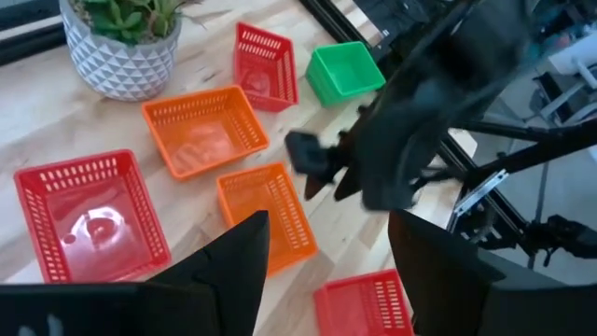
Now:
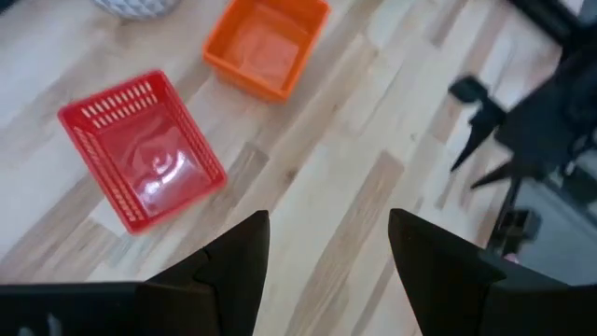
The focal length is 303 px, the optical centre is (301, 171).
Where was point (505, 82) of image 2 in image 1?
[421, 202]
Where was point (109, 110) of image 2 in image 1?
[67, 177]
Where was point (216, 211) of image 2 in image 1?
hidden
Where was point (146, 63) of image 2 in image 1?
[117, 138]
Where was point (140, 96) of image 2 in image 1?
[103, 168]
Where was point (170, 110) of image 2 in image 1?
[127, 184]
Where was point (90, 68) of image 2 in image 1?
[59, 134]
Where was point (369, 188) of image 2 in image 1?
[301, 282]
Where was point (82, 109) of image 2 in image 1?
[41, 173]
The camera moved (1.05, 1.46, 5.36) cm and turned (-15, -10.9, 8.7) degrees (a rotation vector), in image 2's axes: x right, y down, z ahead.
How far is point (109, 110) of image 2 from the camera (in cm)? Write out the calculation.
Same point in image 1: (67, 177)
Lens distortion: small
Corrected for the turn = (67, 177) rotated by (15, 10.9, -8.7) degrees = (143, 129)
Parallax in x = 143 - 109 = 34 px
Pixels from centre = 143 - 301 = -158 px
Depth = (focal length · move right - pixels from centre · move ahead) / parallax = (303 · 1.05 - (-158) · 5.36) / 34 = (318.15 - (-846.88)) / 34 = 1165.03 / 34 = 34.3 cm
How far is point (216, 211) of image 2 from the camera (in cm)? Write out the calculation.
Same point in image 1: hidden, so can't triangulate
Estimated depth ≈ 38.6 cm
